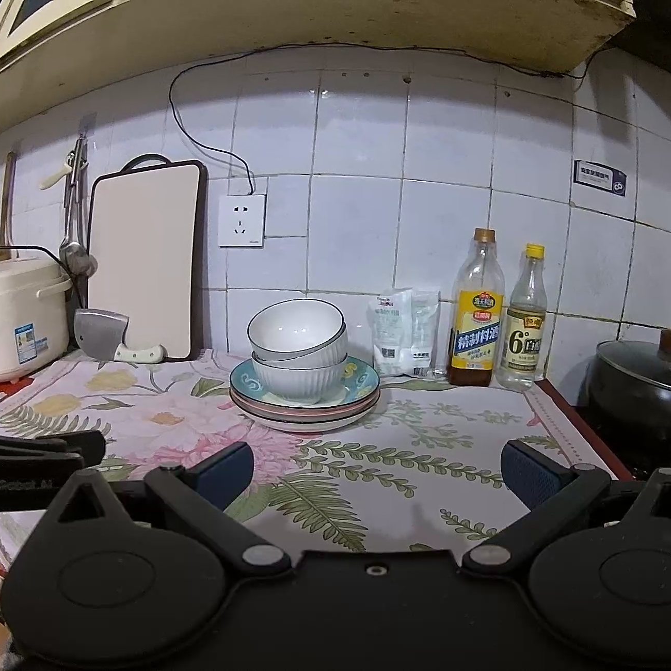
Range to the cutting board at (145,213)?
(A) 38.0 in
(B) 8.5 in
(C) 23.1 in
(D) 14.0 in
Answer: C
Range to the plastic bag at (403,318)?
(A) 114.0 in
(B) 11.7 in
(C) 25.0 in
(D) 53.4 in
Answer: C
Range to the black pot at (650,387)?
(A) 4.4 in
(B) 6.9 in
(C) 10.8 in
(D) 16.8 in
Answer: D
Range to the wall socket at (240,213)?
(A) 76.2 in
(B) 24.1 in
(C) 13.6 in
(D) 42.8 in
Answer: B
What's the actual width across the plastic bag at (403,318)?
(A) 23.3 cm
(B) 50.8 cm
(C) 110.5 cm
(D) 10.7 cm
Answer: D
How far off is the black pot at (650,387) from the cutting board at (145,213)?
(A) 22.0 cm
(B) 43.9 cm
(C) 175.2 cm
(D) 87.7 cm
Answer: D
